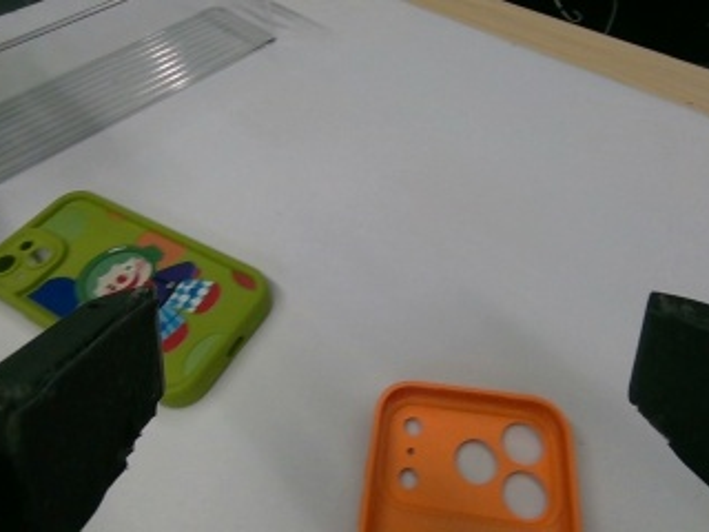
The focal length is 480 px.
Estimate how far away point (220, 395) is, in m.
0.214
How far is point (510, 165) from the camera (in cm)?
29.1
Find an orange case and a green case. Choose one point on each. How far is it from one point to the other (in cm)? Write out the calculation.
Orange case: at (424, 497), depth ≈ 18.2 cm
Green case: at (91, 249), depth ≈ 25.7 cm
Difference across the image ≈ 19.2 cm
Depth difference = 25.7 - 18.2 = 7.5 cm
Total distance = √(difference across the image² + depth difference²) = √(19.2² + 7.5²) = 20.6 cm
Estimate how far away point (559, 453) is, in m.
0.188
